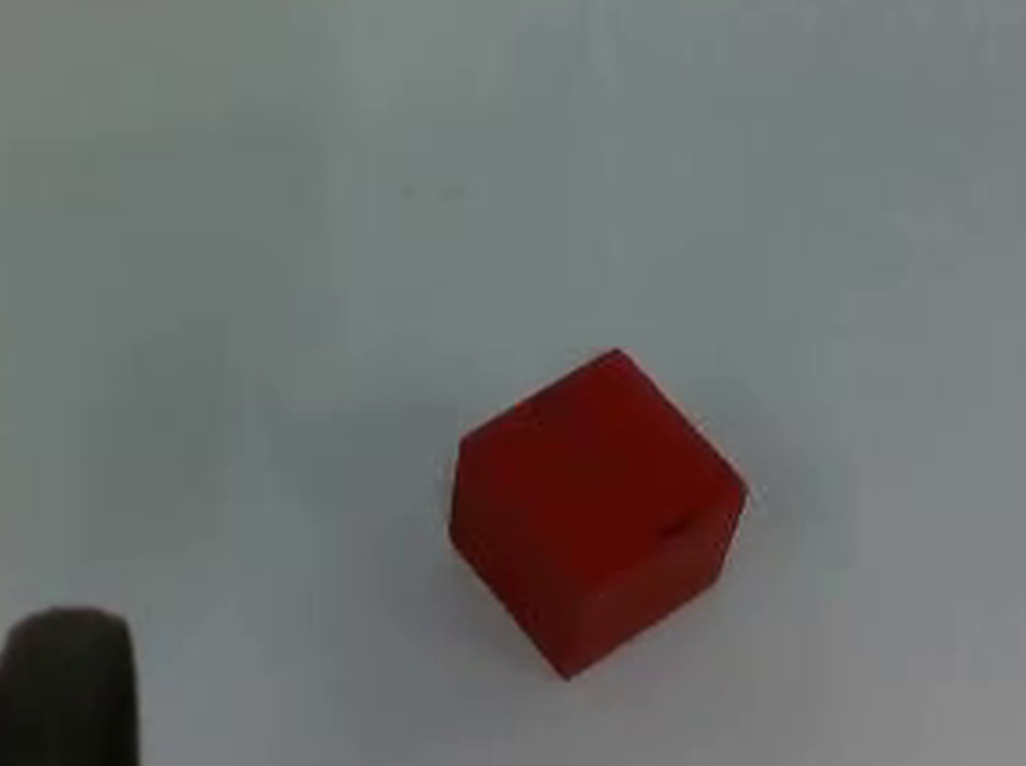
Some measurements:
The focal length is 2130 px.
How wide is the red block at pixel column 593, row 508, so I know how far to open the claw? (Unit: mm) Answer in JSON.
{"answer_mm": 68}
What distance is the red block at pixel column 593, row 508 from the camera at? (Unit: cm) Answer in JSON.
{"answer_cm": 51.1}
